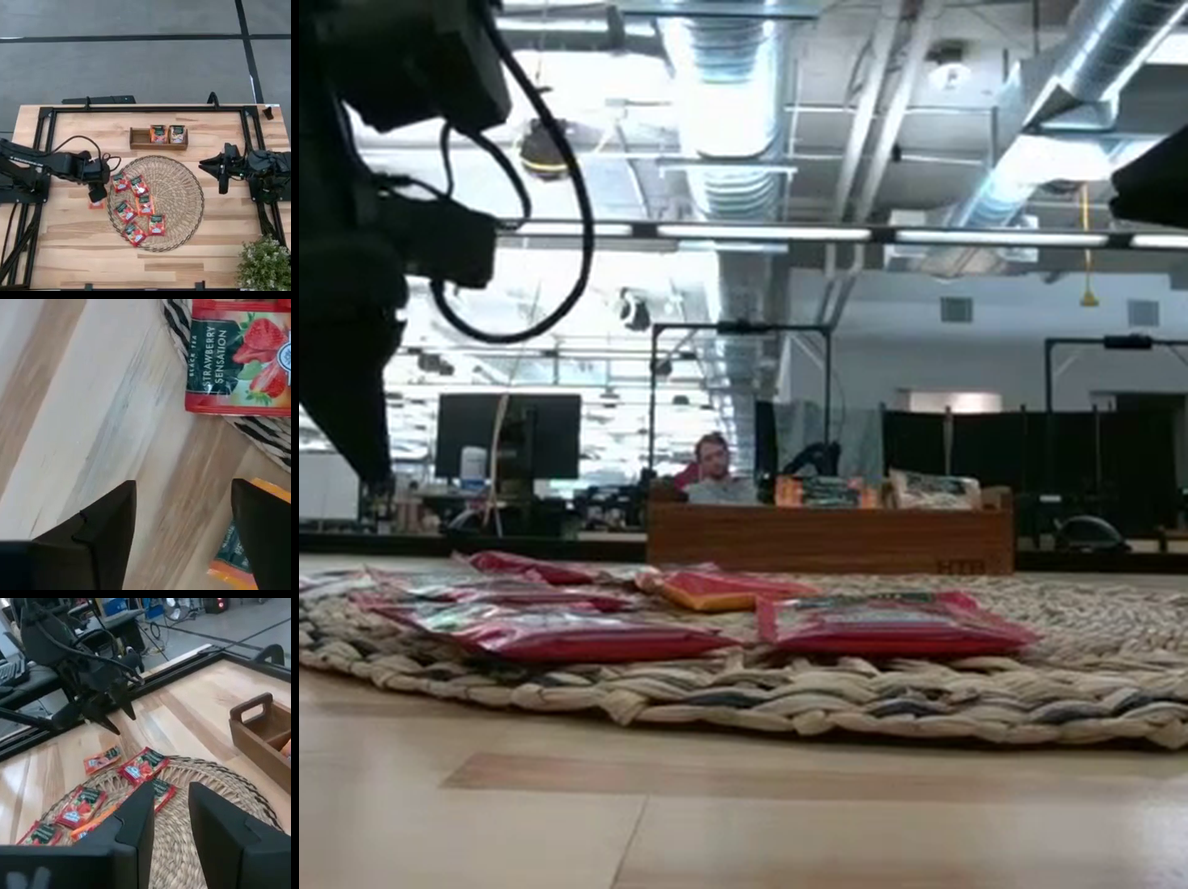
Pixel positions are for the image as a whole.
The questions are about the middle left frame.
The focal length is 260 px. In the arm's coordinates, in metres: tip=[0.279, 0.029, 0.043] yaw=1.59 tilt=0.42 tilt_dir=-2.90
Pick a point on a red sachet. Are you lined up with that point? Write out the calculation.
Red sachet: at (255, 358)
Spot straight below the gripper: (187, 484)
Error right in the picture ≈ 0.038 m
Error up in the picture ≈ 0.069 m
Picture right, in the arm's axes = (cos(yaw), sin(yaw)) = (cos(1.59), sin(1.59)) = (-0.019, 1.000)
Picture up, in the arm's axes = (-sin(yaw), cos(yaw)) = (-1.000, -0.019)
Move = error right · picture right + error up · picture up = 0.038 · (-0.019, 1.000) + 0.069 · (-1.000, -0.019) = (-0.070, 0.037) m
New position = tip + move = (0.279, 0.029) + (-0.070, 0.037) = (0.209, 0.066) m
Distance to move = √((-0.070)² + 0.037²) = 0.079 m
Lined up (within 0.02 m)? 0.079 ≥ 0.02, so no
